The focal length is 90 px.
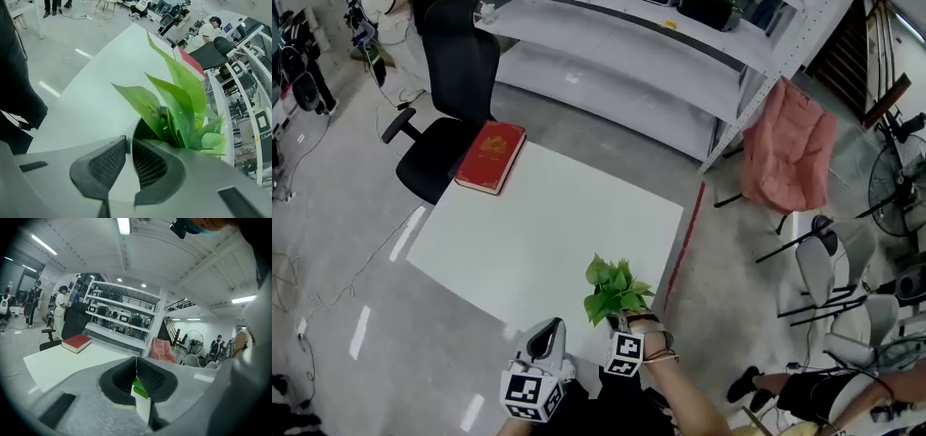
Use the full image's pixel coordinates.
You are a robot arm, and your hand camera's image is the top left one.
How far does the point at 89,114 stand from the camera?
0.19 m

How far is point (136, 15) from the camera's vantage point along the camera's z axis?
2314 mm

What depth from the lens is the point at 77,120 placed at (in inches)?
6.96

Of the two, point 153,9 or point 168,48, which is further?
point 153,9

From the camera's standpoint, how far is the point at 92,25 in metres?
1.29

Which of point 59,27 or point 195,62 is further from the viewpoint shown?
point 59,27

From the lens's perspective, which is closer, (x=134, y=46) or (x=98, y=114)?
(x=98, y=114)

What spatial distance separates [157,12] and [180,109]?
16.397 ft

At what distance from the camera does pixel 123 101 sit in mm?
246

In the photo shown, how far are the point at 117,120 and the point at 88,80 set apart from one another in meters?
0.13

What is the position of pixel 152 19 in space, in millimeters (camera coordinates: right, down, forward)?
(807, -3853, 2782)

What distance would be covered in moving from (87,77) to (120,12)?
364.2cm

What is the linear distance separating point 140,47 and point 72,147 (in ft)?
1.50

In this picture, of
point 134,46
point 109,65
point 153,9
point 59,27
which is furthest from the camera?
point 153,9

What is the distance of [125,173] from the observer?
19.2 centimetres

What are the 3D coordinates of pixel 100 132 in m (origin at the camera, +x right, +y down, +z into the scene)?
(-0.080, 0.056, 0.196)

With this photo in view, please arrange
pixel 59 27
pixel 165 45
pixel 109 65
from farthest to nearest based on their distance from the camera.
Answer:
pixel 59 27
pixel 165 45
pixel 109 65

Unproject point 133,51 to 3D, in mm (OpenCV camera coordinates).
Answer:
(-10, -241, 331)

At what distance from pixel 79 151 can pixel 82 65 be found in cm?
129.9

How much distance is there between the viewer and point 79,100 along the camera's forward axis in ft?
0.62

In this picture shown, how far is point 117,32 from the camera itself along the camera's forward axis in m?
1.58

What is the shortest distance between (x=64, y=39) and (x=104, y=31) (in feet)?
2.82

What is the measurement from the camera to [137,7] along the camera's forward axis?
1.92 m
